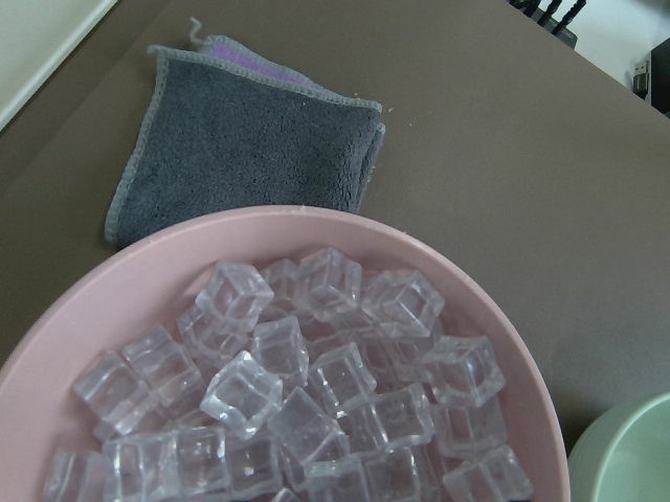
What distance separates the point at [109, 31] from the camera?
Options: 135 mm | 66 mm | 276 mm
276 mm
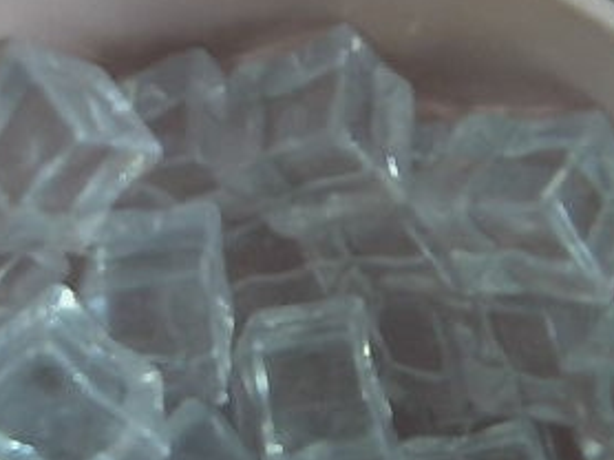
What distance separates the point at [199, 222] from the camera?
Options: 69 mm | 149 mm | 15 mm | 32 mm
149 mm
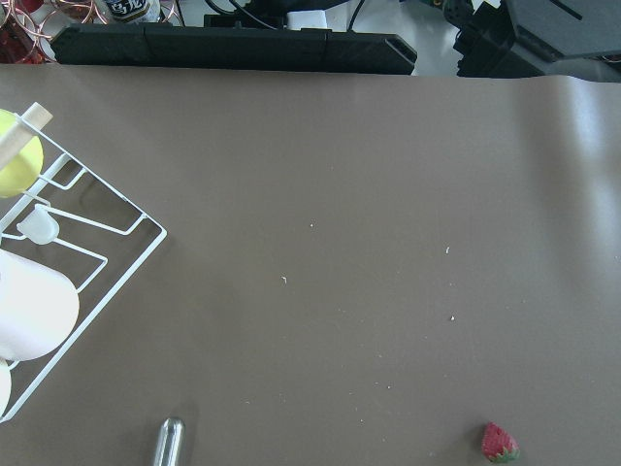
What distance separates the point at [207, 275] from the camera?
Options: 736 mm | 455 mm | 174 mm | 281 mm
455 mm
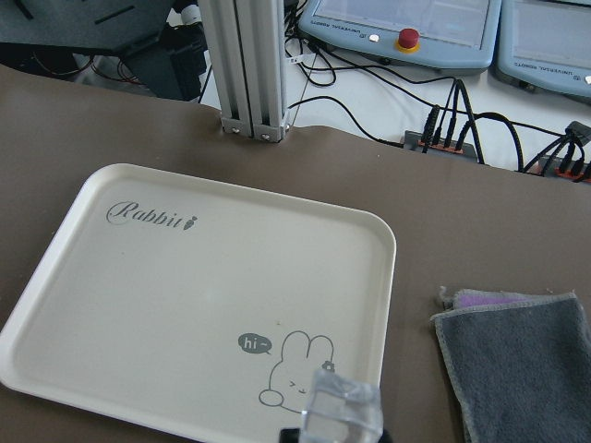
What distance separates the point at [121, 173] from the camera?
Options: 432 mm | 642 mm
432 mm
